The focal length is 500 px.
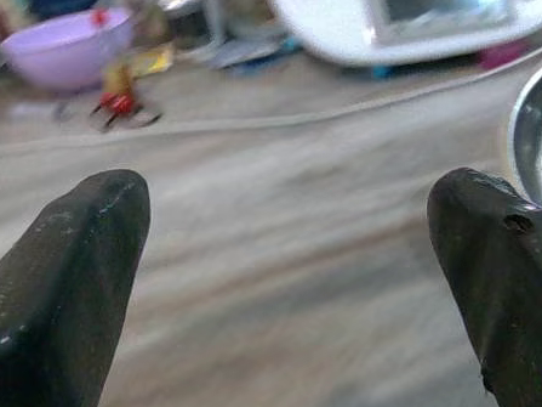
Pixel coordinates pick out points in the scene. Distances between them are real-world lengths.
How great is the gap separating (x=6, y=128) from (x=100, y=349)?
0.45m

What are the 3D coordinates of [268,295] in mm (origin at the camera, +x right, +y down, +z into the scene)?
(-1, 42, 232)

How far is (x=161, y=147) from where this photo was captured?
0.38m

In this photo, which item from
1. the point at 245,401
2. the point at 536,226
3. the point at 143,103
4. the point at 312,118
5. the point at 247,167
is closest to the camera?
the point at 536,226

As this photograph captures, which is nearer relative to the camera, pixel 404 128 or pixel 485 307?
pixel 485 307

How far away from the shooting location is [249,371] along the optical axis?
199 mm

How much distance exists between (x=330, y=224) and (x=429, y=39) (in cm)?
22.3

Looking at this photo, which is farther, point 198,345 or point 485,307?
point 198,345

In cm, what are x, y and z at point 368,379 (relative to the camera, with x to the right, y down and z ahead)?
(3.6, 6.5, 18.9)

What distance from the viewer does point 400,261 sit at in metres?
0.24

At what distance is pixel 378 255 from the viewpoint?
0.24 metres

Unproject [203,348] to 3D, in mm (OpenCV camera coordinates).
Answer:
(-29, 60, 212)

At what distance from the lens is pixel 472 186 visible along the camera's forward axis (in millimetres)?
91

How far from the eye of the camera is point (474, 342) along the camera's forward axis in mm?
88

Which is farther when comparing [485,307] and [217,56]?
[217,56]

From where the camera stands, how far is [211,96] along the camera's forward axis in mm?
446

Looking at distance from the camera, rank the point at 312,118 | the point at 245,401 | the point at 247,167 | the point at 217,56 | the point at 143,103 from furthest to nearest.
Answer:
the point at 217,56 > the point at 143,103 > the point at 312,118 > the point at 247,167 > the point at 245,401

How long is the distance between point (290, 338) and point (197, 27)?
0.43 meters

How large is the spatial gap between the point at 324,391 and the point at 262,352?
0.03 m

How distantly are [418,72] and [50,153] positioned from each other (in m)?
0.32

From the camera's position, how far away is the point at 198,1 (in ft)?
1.75

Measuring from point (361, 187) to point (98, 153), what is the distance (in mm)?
211

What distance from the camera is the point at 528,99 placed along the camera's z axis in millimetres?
223
